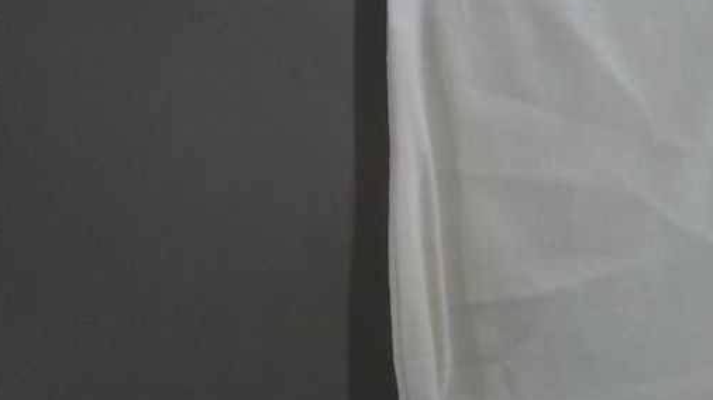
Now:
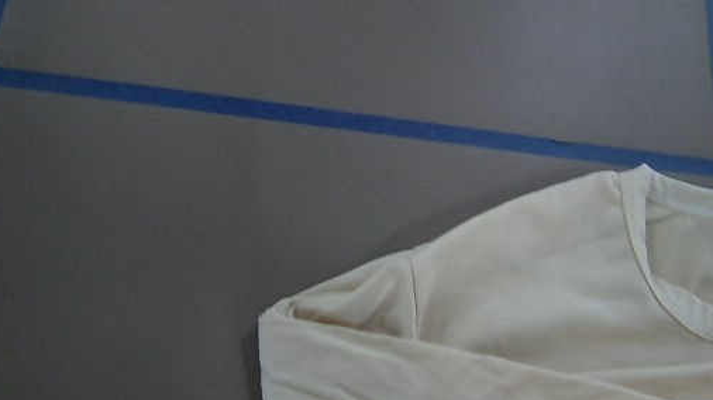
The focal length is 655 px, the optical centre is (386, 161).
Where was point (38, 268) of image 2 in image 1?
out of view
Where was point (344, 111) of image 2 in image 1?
out of view
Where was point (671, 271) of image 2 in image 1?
out of view
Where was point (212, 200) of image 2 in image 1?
out of view
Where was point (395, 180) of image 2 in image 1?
out of view
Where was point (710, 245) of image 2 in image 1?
out of view
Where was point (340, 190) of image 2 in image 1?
out of view
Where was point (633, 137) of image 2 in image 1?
out of view
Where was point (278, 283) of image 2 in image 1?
out of view
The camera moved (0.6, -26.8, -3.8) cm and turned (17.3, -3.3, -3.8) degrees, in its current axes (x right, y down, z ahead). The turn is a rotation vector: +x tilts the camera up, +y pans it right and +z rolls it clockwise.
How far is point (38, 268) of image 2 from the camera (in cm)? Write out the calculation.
Match in image 1: out of view, so can't triangulate
Estimated depth ≈ 28.2 cm
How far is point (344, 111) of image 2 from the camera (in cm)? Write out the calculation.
Match in image 1: out of view, so can't triangulate
Estimated depth ≈ 31.5 cm
